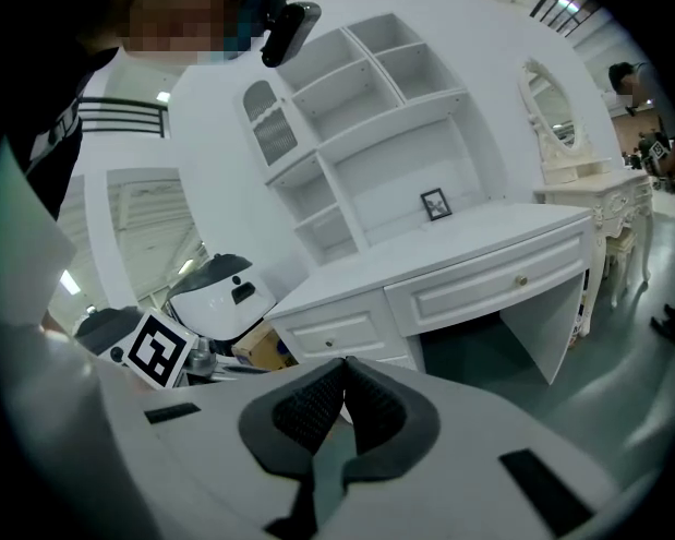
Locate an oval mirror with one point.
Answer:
(553, 109)

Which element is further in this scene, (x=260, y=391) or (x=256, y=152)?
(x=256, y=152)

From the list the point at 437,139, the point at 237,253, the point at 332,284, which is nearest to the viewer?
the point at 332,284

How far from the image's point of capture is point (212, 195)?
1.217 metres

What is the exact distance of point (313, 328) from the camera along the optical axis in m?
0.473

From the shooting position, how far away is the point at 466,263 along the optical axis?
0.941ft

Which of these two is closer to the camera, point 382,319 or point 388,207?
point 382,319

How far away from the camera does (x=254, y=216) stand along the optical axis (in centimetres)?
114.8

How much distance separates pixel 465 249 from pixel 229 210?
154.6cm

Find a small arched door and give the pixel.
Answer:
(270,124)

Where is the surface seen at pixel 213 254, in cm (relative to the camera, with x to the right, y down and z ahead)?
(-123.1, -15.8, 142.3)

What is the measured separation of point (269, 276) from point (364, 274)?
102.3 cm

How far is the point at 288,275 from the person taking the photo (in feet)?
3.990

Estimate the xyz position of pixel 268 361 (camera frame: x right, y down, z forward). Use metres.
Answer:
(-0.274, 0.359, 0.574)

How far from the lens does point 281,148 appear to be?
0.668 metres

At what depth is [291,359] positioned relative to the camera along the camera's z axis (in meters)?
0.654

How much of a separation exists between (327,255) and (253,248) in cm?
64.5

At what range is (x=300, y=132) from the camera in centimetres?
62.1

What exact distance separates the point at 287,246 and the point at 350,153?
0.718 m
